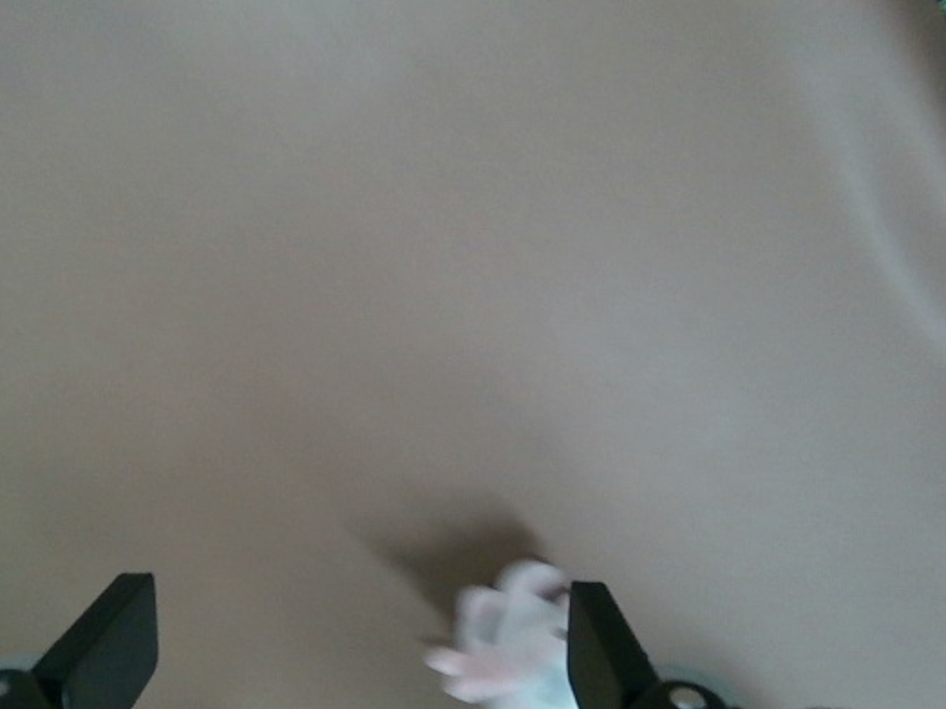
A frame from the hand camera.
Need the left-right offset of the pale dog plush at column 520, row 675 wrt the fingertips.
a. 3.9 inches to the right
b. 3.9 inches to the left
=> a. 3.9 inches to the right
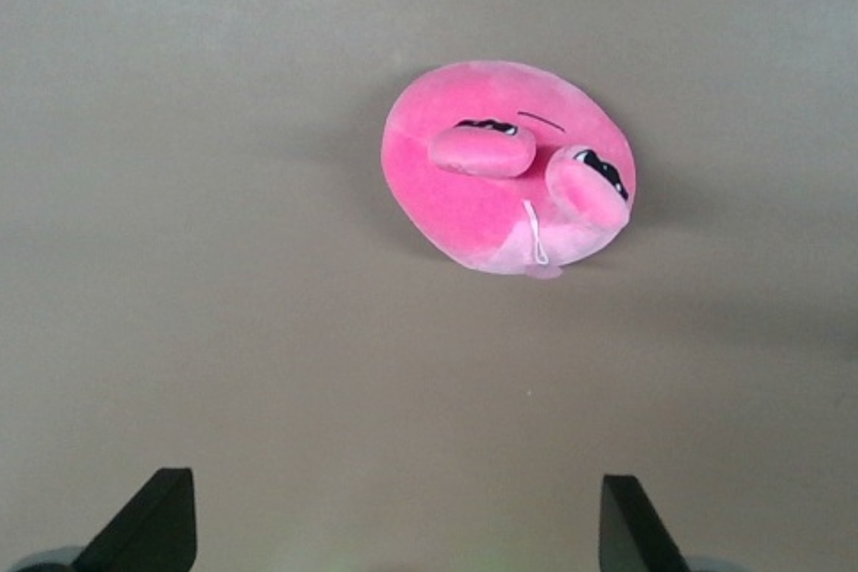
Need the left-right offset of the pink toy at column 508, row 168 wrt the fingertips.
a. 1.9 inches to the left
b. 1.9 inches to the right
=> b. 1.9 inches to the right
